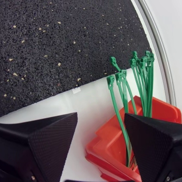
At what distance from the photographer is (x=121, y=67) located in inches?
9.19

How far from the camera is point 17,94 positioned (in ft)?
0.395

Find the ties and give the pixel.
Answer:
(140, 83)

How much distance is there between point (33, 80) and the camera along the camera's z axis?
0.134 metres

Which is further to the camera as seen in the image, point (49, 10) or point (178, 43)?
point (178, 43)

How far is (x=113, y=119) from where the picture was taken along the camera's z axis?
0.152 metres

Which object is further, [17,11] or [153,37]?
[153,37]

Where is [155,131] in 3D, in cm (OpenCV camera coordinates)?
(4.0, 2.6, 6.1)

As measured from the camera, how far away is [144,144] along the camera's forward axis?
7.5 cm

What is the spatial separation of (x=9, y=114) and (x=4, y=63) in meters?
0.064

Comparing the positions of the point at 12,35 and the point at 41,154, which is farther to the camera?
the point at 12,35

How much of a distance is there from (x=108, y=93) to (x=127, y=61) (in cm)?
9.0

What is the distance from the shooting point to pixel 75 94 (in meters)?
0.182

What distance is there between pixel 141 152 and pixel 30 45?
0.575ft

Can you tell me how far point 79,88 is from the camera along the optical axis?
186mm

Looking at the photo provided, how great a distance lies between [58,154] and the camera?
7.8 cm

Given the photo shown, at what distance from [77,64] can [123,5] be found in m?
0.271

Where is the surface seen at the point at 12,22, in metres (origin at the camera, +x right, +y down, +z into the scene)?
(-0.114, -0.093, 0.113)

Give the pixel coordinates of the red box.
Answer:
(119, 144)
